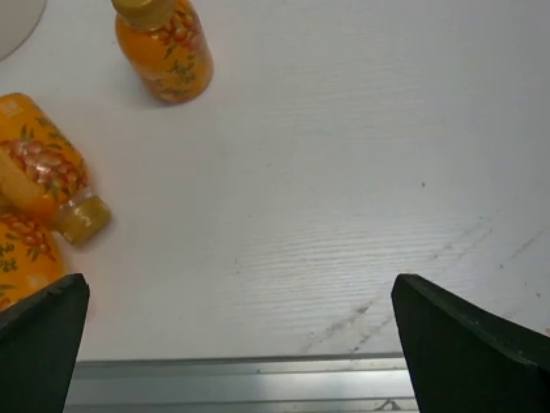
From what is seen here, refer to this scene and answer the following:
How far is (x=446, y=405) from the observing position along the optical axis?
11.3 cm

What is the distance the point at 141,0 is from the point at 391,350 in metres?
0.291

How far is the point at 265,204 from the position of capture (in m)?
0.402

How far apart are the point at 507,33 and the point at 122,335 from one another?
39.0 cm

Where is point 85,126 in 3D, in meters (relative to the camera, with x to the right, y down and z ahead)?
(-0.161, -0.068, 0.427)

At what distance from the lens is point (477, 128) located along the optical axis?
16.07 inches

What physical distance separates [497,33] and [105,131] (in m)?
0.333

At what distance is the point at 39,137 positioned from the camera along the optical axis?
1.188 ft

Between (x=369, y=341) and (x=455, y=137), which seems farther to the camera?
(x=455, y=137)

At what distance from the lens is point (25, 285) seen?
1.083ft

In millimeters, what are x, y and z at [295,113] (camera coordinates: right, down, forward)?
(16, -76, 419)

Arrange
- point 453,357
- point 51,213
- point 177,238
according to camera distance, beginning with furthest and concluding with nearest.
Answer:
point 177,238 → point 51,213 → point 453,357

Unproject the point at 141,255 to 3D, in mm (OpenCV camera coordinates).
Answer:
(-105, 38, 398)

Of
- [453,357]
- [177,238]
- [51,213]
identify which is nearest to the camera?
[453,357]

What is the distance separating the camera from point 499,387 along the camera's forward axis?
0.293ft

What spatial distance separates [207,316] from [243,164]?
123mm

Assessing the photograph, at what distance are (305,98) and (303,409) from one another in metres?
0.239

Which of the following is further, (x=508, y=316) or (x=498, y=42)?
(x=498, y=42)

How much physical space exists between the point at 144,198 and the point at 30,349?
12.09 inches

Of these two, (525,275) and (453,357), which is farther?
(525,275)

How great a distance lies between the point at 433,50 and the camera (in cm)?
42.6

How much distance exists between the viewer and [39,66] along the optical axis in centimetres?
44.4

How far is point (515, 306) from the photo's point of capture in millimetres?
376
